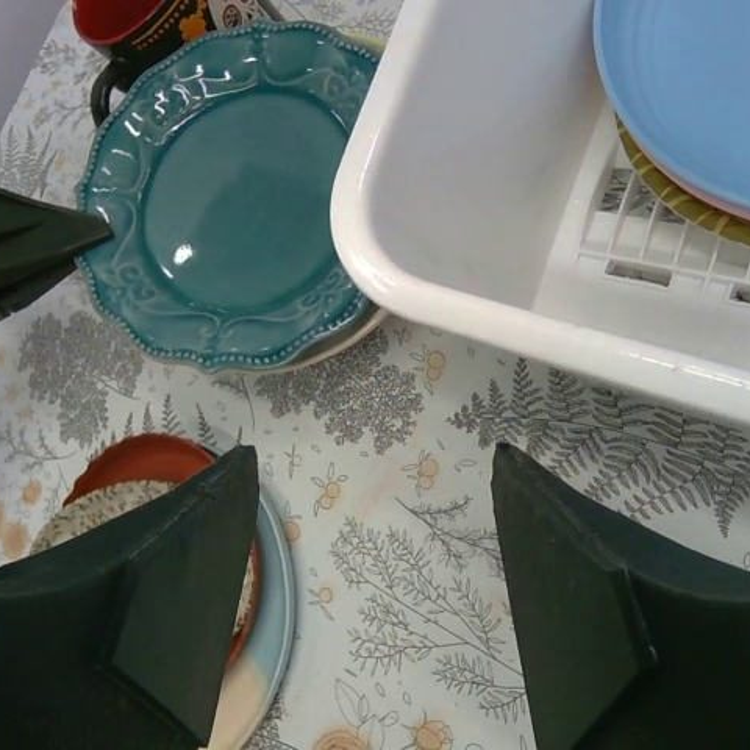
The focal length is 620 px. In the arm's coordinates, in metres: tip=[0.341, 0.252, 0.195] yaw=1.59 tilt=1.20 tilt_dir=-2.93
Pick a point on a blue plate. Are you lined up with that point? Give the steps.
Blue plate: pixel (214, 160)
Spot straight below the gripper: (542, 511)
Offset right in the picture ≈ -0.165 m
Offset up in the picture ≈ 0.209 m
Picture right, in the arm's axes = (cos(yaw), sin(yaw)) = (cos(1.59), sin(1.59)) = (-0.019, 1.000)
Picture up, in the arm's axes = (-sin(yaw), cos(yaw)) = (-1.000, -0.019)
Move = offset right · picture right + offset up · picture up = -0.165 · (-0.019, 1.000) + 0.209 · (-1.000, -0.019) = (-0.206, -0.169) m
New position = tip + move = (0.341, 0.252) + (-0.206, -0.169) = (0.135, 0.083) m
Length of the move = √((-0.206)² + (-0.169)²) = 0.266 m
Lined up (within 0.02 m)? 0.266 ≥ 0.02, so no
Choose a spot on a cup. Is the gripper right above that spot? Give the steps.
Cup: pixel (135, 32)
Spot straight below the gripper: (542, 511)
Offset right in the picture ≈ -0.188 m
Offset up in the picture ≈ 0.272 m
Picture right, in the arm's axes = (cos(yaw), sin(yaw)) = (cos(1.59), sin(1.59)) = (-0.019, 1.000)
Picture up, in the arm's axes = (-sin(yaw), cos(yaw)) = (-1.000, -0.019)
Move = offset right · picture right + offset up · picture up = -0.188 · (-0.019, 1.000) + 0.272 · (-1.000, -0.019) = (-0.268, -0.193) m
New position = tip + move = (0.341, 0.252) + (-0.268, -0.193) = (0.073, 0.059) m
Length of the move = √((-0.268)² + (-0.193)²) = 0.330 m
Lined up (within 0.02 m)? 0.330 ≥ 0.02, so no
